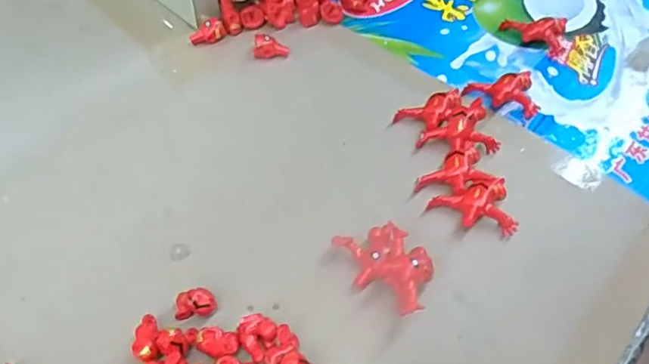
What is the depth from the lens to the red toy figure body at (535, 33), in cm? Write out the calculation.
Edge pixels: (498, 29), (565, 29)
Actual size parallel to the image plane ≈ 4.9 cm
Size in pixels = 565 − 498 = 67 px
Focal length ≈ 580 px
Distance = focal length × actual size ÷ size in pixels = 580 × 4.9 ÷ 67 = 42.4 cm
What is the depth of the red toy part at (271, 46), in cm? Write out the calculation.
Edge pixels: (252, 49), (289, 49)
Actual size parallel to the image plane ≈ 2.6 cm
Size in pixels = 289 − 252 = 37 px
Distance = focal length × actual size ÷ size in pixels = 580 × 2.6 ÷ 37 = 40.8 cm
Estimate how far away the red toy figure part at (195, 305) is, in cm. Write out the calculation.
Edge pixels: (175, 303), (217, 304)
Actual size parallel to the image plane ≈ 2.1 cm
Size in pixels = √((217 − 175)² + (304 − 303)²) = 42 px
Distance = focal length × actual size ÷ size in pixels = 580 × 2.1 ÷ 42 = 29.0 cm
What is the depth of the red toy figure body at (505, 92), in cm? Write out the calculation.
Edge pixels: (461, 92), (539, 109)
Actual size parallel to the image plane ≈ 5.4 cm
Size in pixels = √((539 − 461)² + (109 − 92)²) = 80 px
Distance = focal length × actual size ÷ size in pixels = 580 × 5.4 ÷ 80 = 39.1 cm
